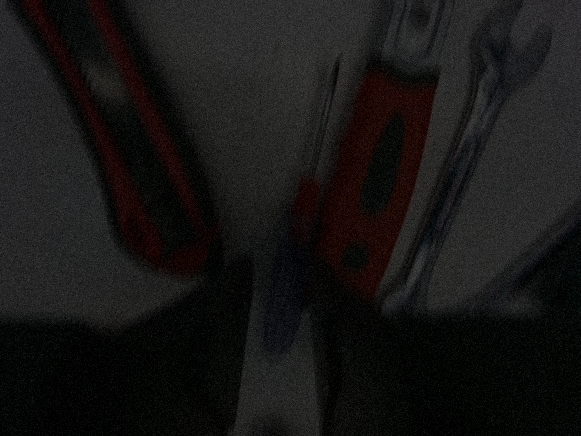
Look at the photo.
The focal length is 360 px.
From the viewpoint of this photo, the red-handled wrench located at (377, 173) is 14.0 cm away.
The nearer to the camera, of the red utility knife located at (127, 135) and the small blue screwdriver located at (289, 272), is the red utility knife.
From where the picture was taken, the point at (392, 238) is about 15.1 cm away.
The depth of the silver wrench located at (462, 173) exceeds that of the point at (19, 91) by 2.8 cm.
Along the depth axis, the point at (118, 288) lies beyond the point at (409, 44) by 2.4 cm.
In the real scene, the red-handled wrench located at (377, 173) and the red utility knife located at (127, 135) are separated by 9.5 cm, point to point.
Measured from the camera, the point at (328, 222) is 14.7 cm away.
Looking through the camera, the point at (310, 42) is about 13.7 cm away.
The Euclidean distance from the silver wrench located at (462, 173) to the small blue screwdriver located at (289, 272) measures 8.9 cm.
